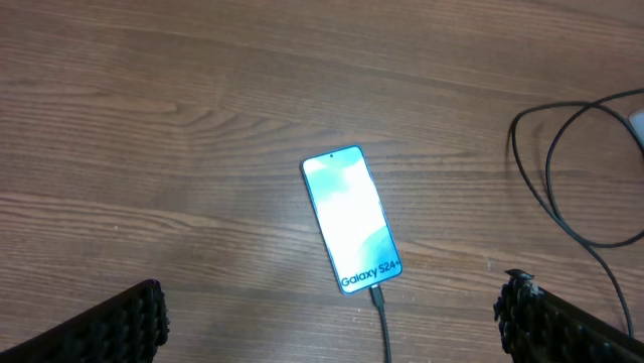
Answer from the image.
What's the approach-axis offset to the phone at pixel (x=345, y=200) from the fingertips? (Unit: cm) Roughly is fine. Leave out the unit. 26
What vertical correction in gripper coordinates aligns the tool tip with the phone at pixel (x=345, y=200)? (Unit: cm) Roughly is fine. 11 down
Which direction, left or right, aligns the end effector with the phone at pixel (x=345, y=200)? right
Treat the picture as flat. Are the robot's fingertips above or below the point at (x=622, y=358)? above
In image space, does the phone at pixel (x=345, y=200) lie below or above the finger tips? above
